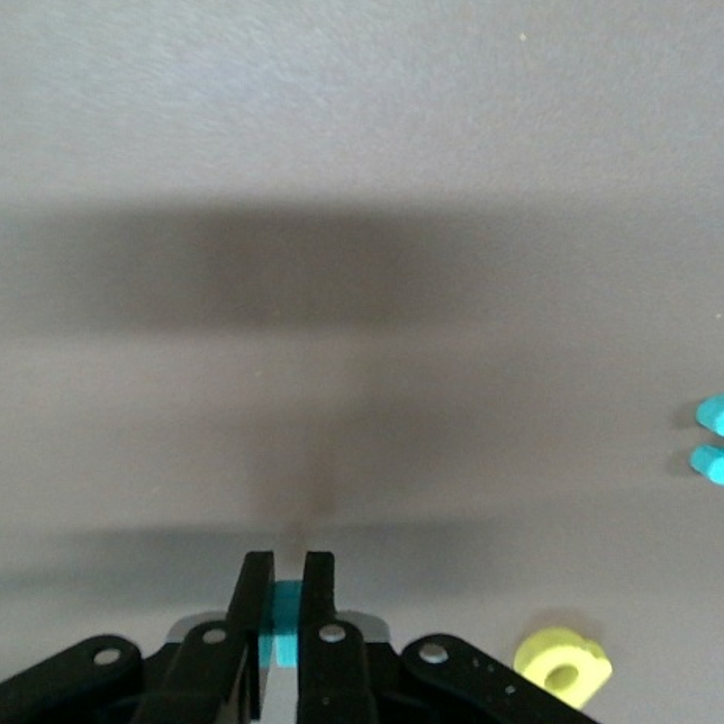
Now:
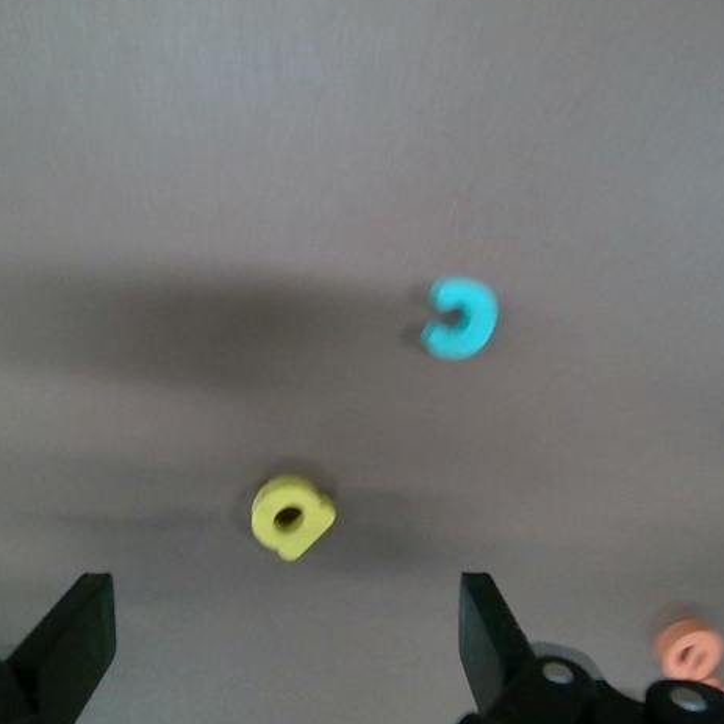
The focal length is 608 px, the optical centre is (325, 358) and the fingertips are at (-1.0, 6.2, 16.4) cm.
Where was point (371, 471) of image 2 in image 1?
[642, 611]
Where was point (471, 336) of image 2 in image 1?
out of view
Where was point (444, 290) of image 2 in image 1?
out of view
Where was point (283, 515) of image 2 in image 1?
[555, 673]
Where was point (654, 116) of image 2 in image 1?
out of view
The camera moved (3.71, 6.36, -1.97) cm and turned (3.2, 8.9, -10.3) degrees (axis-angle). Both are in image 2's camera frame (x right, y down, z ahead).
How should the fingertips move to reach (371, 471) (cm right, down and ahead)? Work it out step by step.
Same point in image 1: (642, 611)
Lens distortion: small
With the camera's turn undone = (642, 611) rotated by (-3.2, -8.9, 10.3) degrees = (487, 678)
Parallax in y = 678 - 471 = 207 px
Pixels from centre = 678 - 358 = 320 px
Depth = (focal length · move down - pixels from centre · move ahead) / parallax = (608 · 6.36 - 320 · (-1.97)) / 207 = (3866.88 - (-630.4)) / 207 = 4497.28 / 207 = 21.7 cm
Right of the camera = (x - centre x) · depth / focal length = (371 - 325) · 21.7 / 608 = 1.6 cm
Down from the camera = (y - centre y) · depth / focal length = (471 - 358) · 21.7 / 608 = 4.0 cm
From the fingertips = (right, down, depth) - fingertips = (1.6, 4.0, 21.7) - (-1.0, 6.2, 16.4) = (2.6, -2.2, 5.3) cm
If I closed now, would that point be between the fingertips? no
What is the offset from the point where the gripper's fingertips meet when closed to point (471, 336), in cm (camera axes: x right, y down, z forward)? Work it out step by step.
Same point in image 1: out of view, so can't triangulate
Estimated depth ≈ 19.7 cm
Right of the camera = (x - centre x) · depth / focal length = (471 - 325) · 19.7 / 608 = 4.7 cm
Down from the camera = (y - centre y) · depth / focal length = (336 - 358) · 19.7 / 608 = -0.7 cm
From the fingertips = (right, down, depth) - fingertips = (4.7, -0.7, 19.7) - (-1.0, 6.2, 16.4) = (5.7, -6.9, 3.3) cm
If I closed now, would that point be between the fingertips? no
